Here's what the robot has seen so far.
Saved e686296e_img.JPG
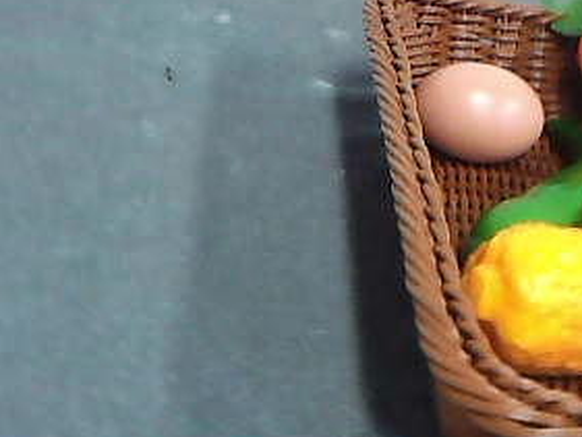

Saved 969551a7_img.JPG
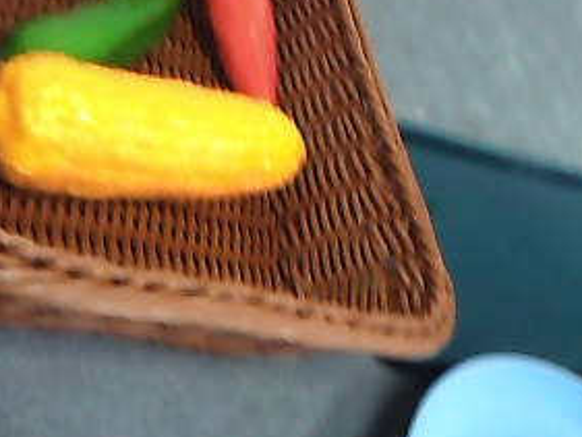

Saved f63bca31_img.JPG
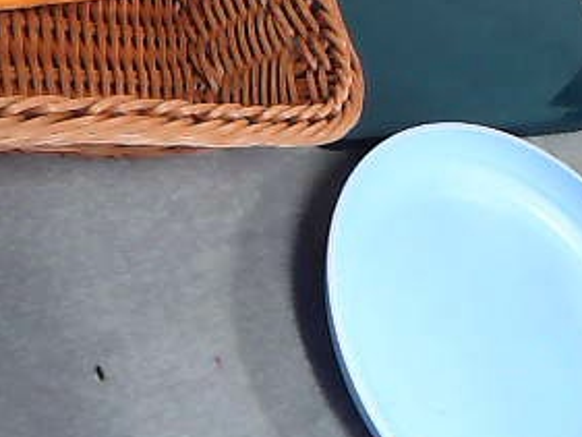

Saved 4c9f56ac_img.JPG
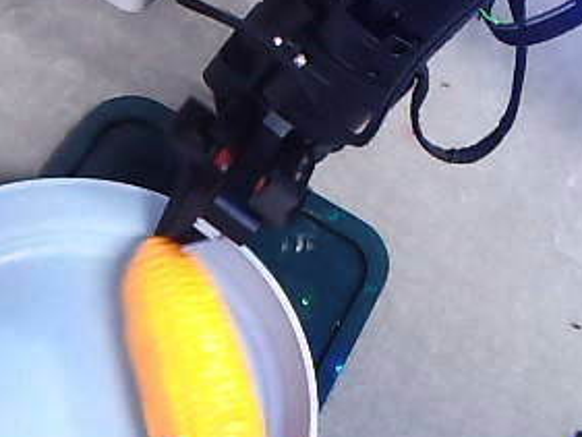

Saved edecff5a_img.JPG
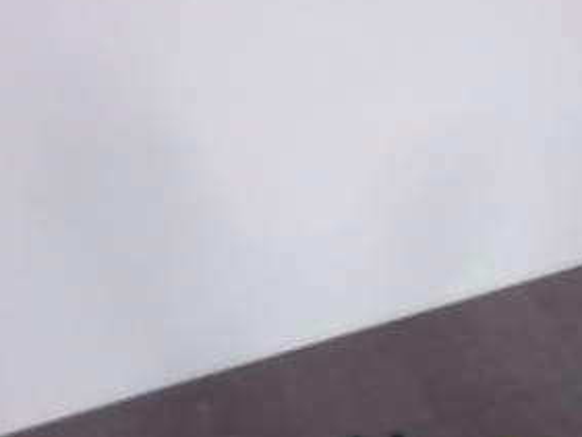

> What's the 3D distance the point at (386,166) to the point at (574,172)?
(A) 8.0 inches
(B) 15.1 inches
A
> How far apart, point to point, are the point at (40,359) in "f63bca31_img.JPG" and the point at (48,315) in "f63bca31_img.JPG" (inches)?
0.6 inches
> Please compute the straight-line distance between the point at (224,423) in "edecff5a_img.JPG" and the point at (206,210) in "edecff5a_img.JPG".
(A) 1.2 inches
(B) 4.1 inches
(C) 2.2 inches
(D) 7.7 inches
D
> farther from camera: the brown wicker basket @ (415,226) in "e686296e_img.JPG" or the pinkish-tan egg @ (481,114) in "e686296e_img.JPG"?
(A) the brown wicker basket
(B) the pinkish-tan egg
B
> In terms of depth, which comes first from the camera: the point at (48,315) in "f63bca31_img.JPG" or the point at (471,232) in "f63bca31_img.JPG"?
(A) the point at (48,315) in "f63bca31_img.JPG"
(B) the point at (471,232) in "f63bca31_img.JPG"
A
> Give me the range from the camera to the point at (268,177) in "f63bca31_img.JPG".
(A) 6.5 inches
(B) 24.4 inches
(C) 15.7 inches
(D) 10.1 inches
C
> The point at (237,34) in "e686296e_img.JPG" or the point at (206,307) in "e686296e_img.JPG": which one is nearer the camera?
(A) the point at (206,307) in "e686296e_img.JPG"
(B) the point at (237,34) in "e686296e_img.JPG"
A
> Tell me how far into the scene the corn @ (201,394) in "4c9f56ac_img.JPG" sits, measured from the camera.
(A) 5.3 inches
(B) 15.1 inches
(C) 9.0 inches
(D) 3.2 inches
B
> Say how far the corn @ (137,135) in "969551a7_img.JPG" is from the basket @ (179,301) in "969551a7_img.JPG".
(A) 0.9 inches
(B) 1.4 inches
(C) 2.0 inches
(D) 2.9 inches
D
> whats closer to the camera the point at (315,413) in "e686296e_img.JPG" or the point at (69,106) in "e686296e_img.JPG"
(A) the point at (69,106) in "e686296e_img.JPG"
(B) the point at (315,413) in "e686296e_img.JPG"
B
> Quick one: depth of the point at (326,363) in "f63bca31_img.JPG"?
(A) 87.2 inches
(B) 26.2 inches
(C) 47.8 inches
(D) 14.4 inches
D
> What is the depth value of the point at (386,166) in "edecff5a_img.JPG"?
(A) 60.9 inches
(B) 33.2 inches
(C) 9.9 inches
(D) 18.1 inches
B
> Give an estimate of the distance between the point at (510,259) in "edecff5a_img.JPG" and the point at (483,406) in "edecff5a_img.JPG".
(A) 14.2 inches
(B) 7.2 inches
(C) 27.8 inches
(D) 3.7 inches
B
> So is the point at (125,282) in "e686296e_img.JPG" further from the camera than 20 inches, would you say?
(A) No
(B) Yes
A
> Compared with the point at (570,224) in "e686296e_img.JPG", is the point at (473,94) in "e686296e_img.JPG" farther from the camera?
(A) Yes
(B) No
A
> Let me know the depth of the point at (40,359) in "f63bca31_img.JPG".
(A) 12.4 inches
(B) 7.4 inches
A
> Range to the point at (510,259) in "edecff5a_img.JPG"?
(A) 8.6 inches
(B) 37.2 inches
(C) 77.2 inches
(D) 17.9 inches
B
